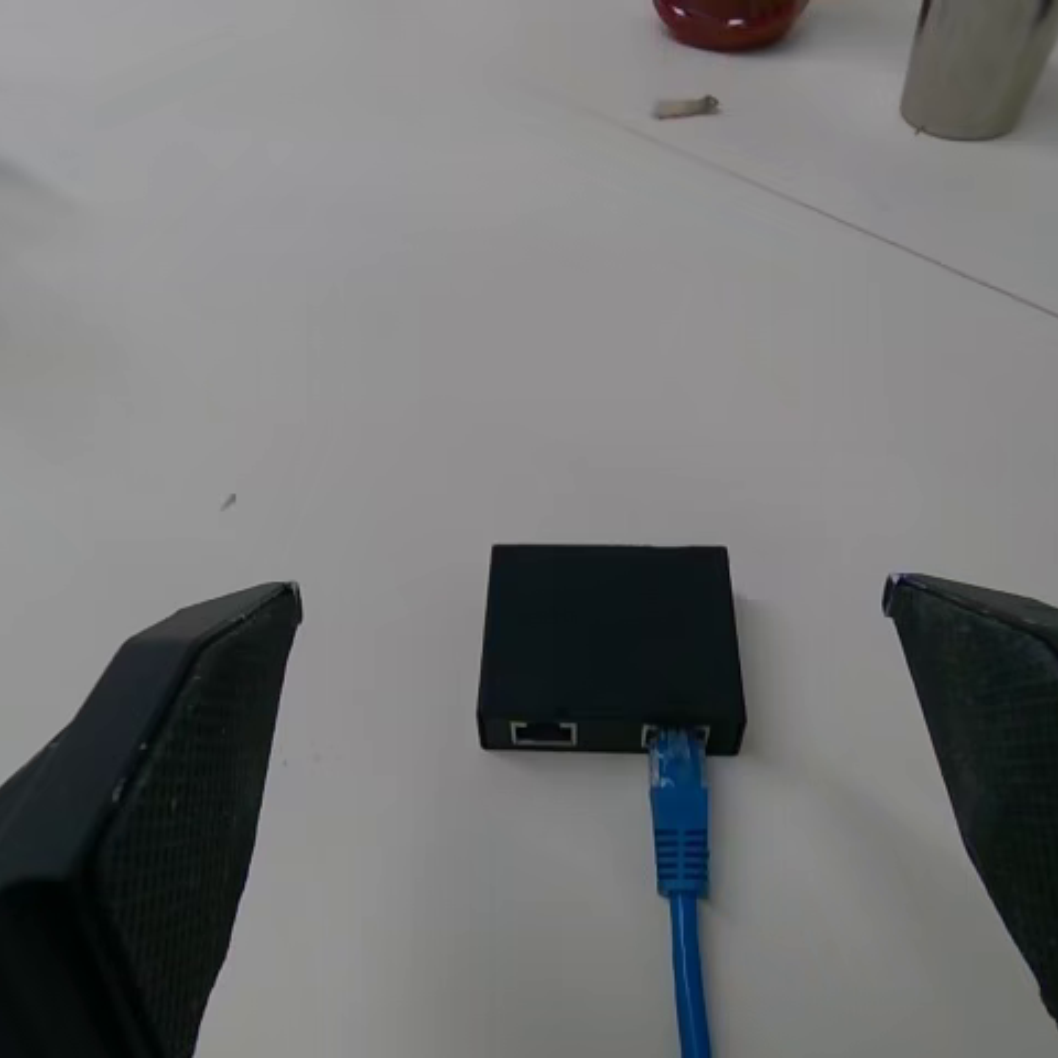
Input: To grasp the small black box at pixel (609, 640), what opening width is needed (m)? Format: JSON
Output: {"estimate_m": 0.051}
